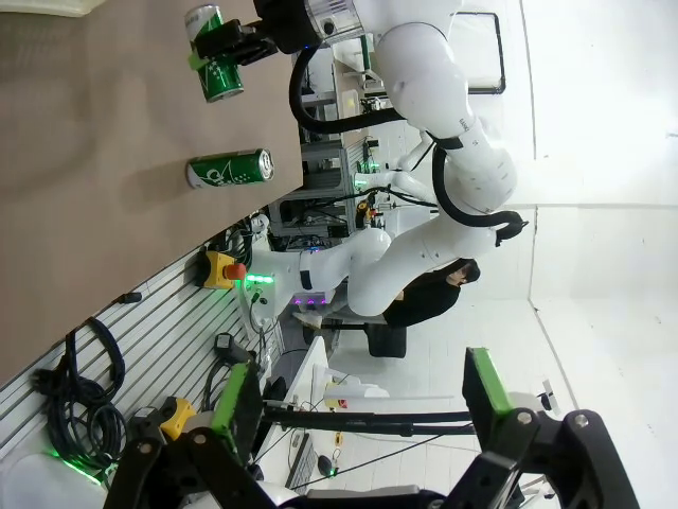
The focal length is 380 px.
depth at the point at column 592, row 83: 11 feet
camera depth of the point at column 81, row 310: 1 foot
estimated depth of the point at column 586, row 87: 11 feet
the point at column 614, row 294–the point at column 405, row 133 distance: 11 feet
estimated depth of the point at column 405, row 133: 13 feet
